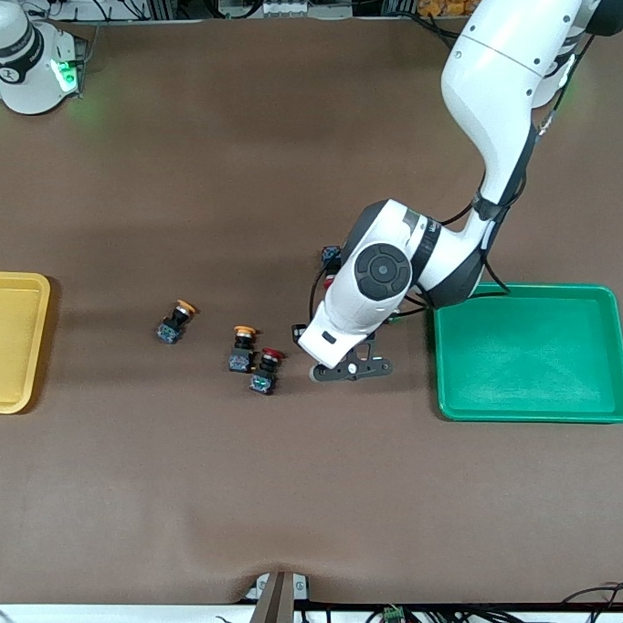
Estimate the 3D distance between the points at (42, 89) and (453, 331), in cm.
96.0
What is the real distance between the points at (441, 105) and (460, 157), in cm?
13.5
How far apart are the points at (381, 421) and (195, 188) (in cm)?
58.6
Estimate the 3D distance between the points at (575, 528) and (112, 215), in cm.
100.6
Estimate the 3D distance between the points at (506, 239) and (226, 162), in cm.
58.2
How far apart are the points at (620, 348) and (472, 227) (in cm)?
51.0
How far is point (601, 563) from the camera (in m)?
0.962
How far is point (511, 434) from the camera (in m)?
1.032
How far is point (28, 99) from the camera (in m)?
1.244
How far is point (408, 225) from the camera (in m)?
0.770
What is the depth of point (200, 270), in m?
1.147
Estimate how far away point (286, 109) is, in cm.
126.5
